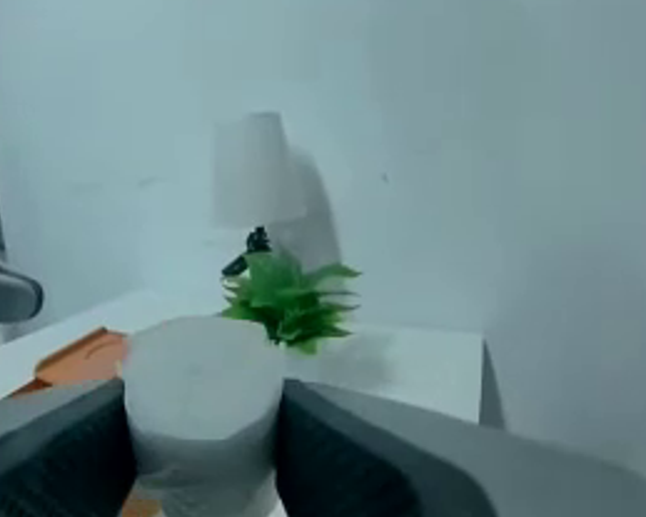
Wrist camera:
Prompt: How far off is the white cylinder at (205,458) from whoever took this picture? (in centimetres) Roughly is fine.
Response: Estimated at 9 cm.

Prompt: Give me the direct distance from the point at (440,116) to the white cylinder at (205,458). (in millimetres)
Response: It's about 609 mm.

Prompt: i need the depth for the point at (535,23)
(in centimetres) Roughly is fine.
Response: That's 50 cm.

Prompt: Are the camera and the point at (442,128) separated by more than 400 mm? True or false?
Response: True

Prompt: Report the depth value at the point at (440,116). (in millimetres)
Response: It's about 588 mm away.

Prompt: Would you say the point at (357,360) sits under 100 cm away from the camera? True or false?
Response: True

